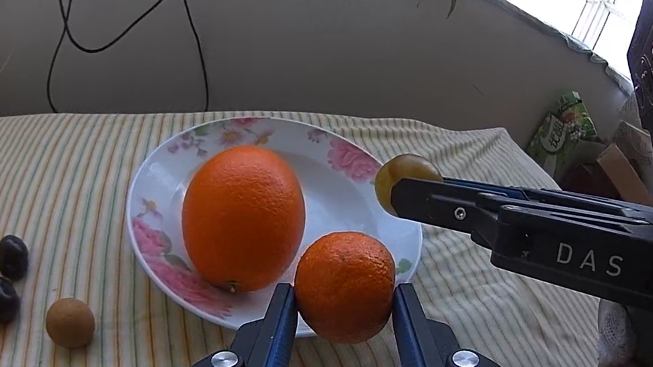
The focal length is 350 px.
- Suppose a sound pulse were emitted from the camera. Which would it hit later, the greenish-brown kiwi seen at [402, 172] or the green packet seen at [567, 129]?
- the green packet
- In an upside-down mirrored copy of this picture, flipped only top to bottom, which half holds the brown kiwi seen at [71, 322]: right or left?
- left
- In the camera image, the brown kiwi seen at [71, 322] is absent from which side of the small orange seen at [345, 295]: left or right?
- right
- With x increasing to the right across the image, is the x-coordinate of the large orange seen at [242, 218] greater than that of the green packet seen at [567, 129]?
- no
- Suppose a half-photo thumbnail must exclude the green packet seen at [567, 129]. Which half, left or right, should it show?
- left
